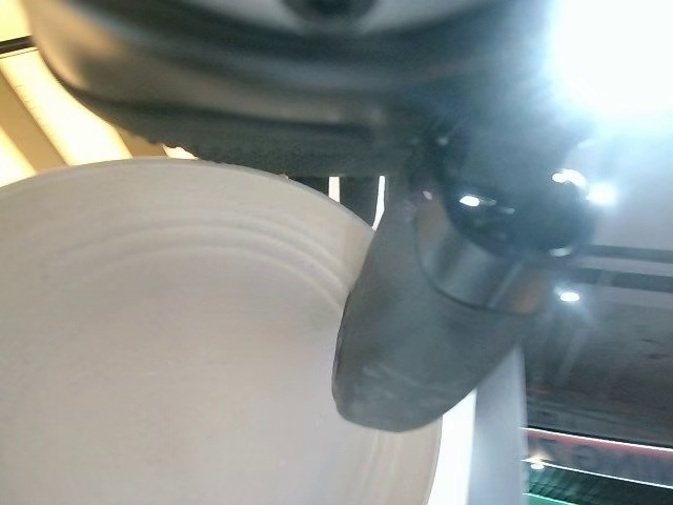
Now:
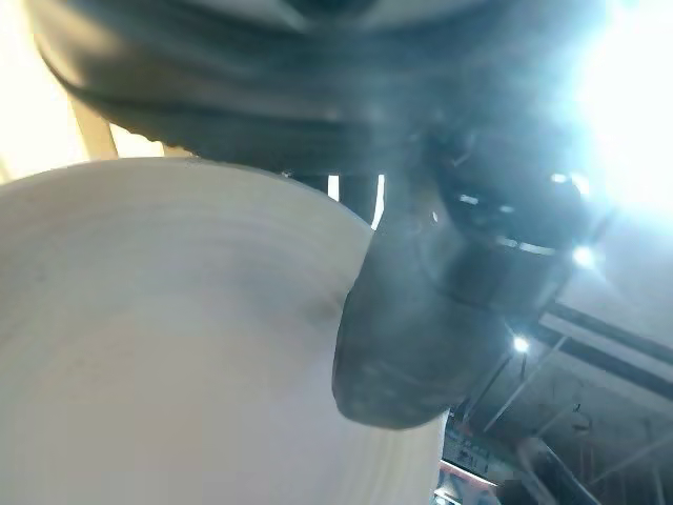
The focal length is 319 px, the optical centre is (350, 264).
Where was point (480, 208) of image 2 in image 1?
moved
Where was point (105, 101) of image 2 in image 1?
on the gripper
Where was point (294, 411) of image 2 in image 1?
out of view
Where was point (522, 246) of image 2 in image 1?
moved
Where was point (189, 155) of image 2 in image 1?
moved
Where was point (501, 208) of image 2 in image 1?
moved
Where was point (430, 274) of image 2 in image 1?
moved
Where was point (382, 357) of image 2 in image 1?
moved
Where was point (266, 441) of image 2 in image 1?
out of view
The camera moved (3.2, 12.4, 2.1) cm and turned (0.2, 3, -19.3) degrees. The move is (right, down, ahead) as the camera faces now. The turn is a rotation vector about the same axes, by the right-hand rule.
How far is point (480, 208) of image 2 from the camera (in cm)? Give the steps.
In image 1: it moved, so can't triangulate
Depth ≈ 6.8 cm
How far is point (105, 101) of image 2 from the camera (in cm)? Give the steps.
In image 1: it moves with the camera, so can't triangulate
Depth ≈ 7.5 cm
